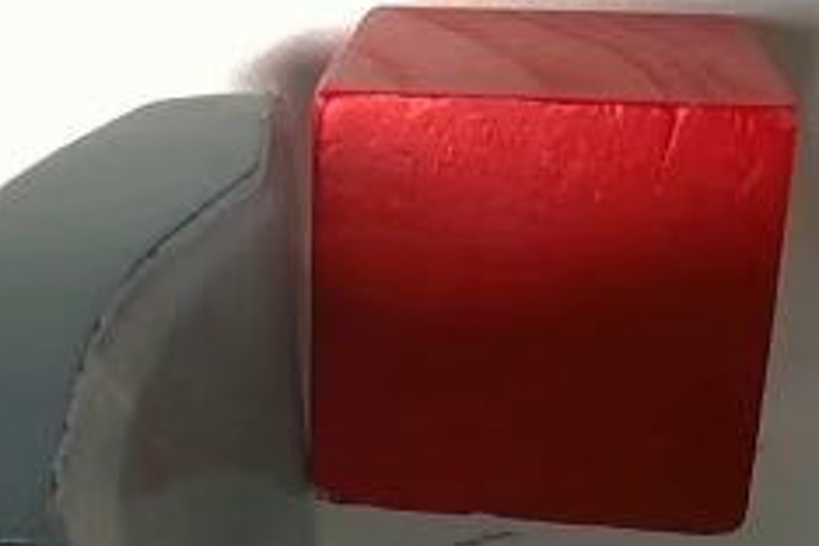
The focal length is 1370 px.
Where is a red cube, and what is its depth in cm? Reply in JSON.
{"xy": [547, 211], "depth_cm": 11.6}
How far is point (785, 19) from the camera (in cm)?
14.3
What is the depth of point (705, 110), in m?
0.111
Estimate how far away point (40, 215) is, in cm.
10.4
